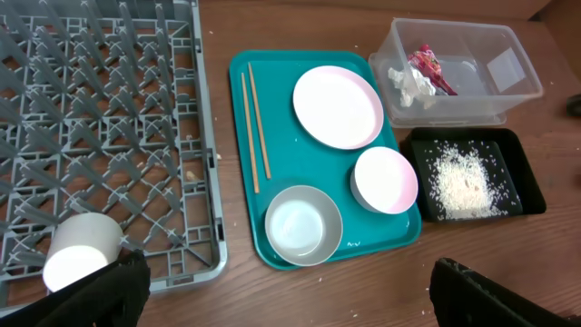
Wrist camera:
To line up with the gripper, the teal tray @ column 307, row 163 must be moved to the left in this image.
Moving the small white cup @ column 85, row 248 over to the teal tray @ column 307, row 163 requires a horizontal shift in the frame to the right.
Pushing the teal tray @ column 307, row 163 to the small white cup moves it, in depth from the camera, closer
